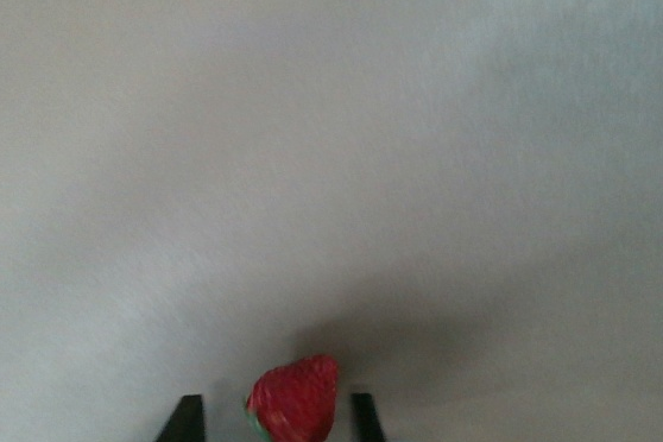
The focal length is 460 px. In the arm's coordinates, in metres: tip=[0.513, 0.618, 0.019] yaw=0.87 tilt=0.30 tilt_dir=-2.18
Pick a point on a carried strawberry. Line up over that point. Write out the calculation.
Carried strawberry: at (292, 399)
Where the gripper would land: (276, 415)
Offset right in the image ≈ 0.013 m
Offset up in the image ≈ 0.017 m
Image right, in the arm's axes = (cos(yaw), sin(yaw)) = (cos(0.87), sin(0.87)) = (0.645, 0.764)
Image up, in the arm's axes = (-sin(yaw), cos(yaw)) = (-0.764, 0.645)
Move = offset right × image right + offset up × image up = 0.013 × (0.645, 0.764) + 0.017 × (-0.764, 0.645) = (-0.005, 0.021) m
New position = tip + move = (0.513, 0.618) + (-0.005, 0.021) = (0.508, 0.639) m
Distance to move = √((-0.005)² + 0.021²) = 0.022 m
Lined up to begin with (within 0.02 m)? 0.022 ≥ 0.02, so no
